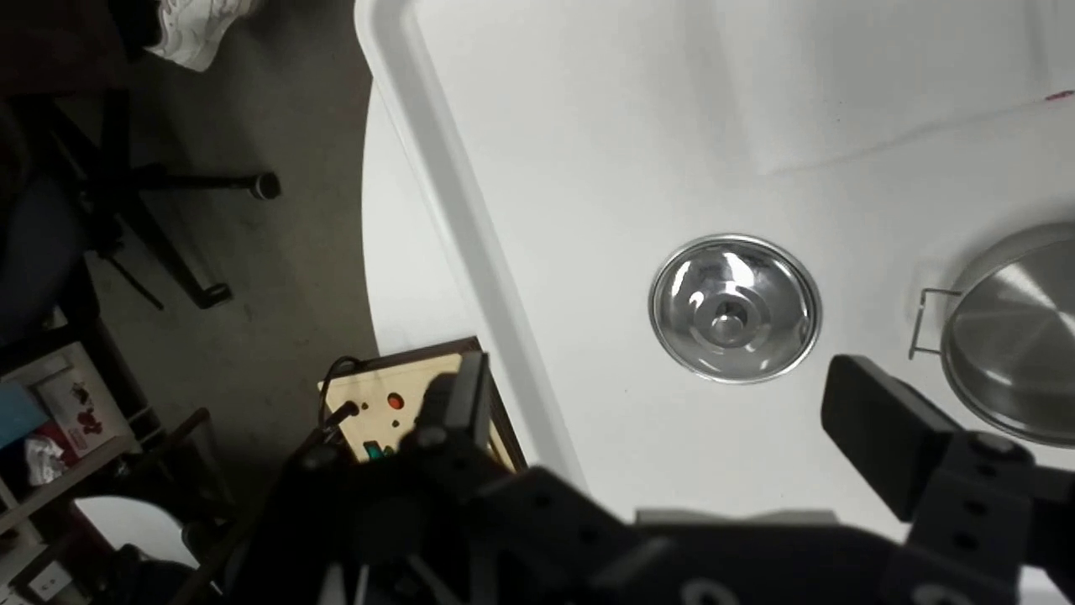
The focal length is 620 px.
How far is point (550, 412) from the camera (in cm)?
43.0
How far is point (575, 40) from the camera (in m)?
0.317
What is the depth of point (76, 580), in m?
1.885
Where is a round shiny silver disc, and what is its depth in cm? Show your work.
Pixel: (733, 292)
Edges: (649, 309), (820, 309)
Apparent size = 820 - 649 = 171 px
Real size ≈ 9.2 cm
Depth = focal length · real size / apparent size = 620 · 9.2 / 171 = 33.4 cm
